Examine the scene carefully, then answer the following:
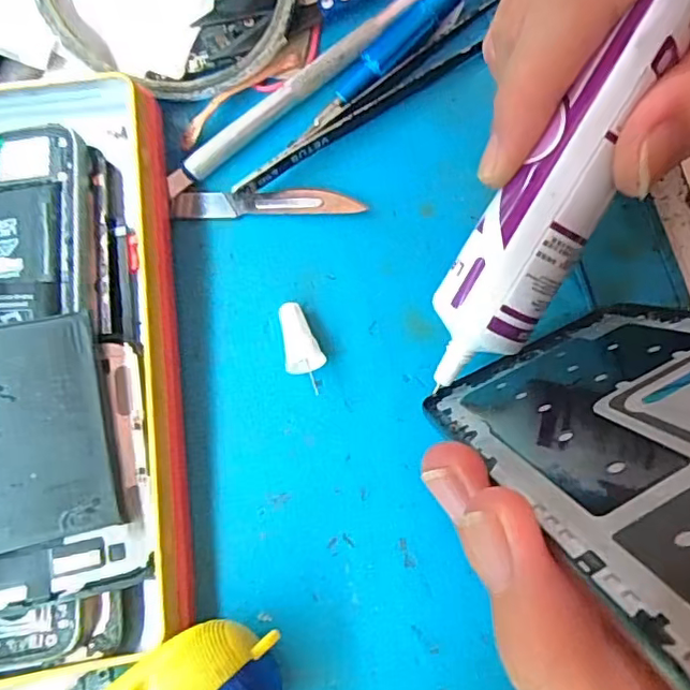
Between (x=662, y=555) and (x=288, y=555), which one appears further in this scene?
(x=288, y=555)

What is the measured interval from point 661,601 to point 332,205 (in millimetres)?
168

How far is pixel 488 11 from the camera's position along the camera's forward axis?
0.701ft

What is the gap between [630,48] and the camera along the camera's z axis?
12.4 cm

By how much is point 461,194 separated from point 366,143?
1.52 inches

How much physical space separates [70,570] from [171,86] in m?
0.157

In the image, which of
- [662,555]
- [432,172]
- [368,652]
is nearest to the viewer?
[662,555]

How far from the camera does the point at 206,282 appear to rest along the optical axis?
0.214 meters

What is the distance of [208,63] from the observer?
0.230 metres

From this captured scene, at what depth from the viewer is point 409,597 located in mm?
177

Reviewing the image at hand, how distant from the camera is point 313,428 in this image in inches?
7.63

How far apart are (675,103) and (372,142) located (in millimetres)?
111

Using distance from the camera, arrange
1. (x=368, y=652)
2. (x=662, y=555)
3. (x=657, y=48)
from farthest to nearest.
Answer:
(x=368, y=652), (x=657, y=48), (x=662, y=555)

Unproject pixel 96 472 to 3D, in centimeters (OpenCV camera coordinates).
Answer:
(-6.3, 3.4, 18.0)

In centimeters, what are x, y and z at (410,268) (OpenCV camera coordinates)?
(2.4, -2.6, 20.0)

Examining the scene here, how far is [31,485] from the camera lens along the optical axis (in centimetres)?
17.8

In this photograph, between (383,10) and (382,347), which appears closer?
(382,347)

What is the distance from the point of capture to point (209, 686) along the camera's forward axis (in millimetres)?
151

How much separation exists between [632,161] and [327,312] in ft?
0.354

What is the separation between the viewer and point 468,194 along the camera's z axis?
7.96 inches

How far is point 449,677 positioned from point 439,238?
0.134 metres

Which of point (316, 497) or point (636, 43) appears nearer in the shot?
point (636, 43)

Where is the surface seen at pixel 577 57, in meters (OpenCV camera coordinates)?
(0.054, -0.067, 0.130)
